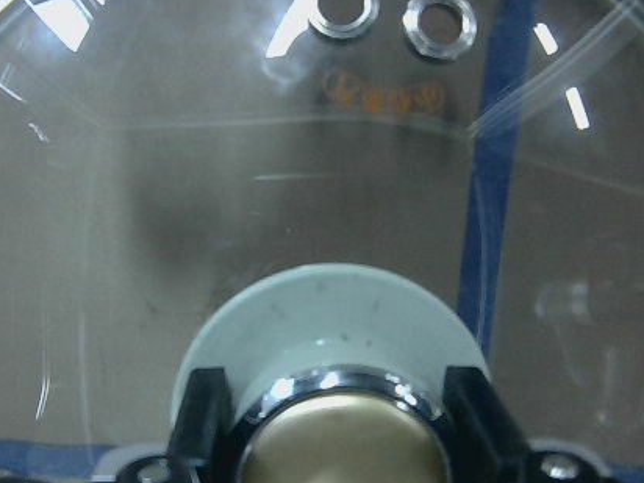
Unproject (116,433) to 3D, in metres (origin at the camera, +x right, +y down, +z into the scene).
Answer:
(-0.059, 0.055, 0.206)

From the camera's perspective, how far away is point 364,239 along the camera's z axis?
0.638 feet

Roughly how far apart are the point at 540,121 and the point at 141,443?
0.140 meters

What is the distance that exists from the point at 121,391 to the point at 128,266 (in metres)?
0.037

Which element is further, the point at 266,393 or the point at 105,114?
the point at 105,114

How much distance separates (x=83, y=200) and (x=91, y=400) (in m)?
0.057

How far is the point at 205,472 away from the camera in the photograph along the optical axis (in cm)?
11.6

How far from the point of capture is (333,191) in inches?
7.49

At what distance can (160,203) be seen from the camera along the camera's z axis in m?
0.188

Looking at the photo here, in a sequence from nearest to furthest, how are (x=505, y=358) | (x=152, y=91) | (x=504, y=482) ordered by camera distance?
(x=504, y=482) < (x=152, y=91) < (x=505, y=358)

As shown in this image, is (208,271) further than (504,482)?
Yes

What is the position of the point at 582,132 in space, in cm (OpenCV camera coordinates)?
(6.7, -2.8, 19.2)

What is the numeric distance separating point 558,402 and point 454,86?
94 millimetres

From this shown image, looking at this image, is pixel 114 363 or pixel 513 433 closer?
pixel 513 433

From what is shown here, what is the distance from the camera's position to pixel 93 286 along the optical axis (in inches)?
7.63

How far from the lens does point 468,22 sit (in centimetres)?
18.2

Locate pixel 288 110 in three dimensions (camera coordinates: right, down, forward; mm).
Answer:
(-9, -33, 184)

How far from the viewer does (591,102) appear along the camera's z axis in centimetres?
19.0

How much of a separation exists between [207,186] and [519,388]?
104mm

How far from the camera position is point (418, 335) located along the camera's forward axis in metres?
0.144

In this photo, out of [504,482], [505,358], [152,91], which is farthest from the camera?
[505,358]

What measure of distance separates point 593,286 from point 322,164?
8.0 cm

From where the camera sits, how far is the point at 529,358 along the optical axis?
0.677 feet
